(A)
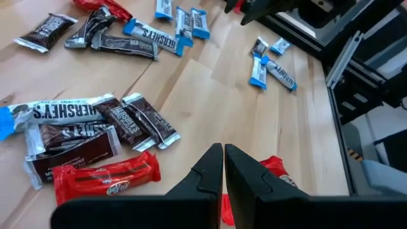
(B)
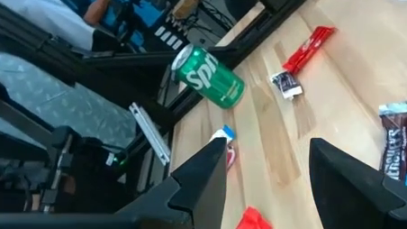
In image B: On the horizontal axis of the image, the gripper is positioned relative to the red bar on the left.
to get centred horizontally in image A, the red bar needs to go right.
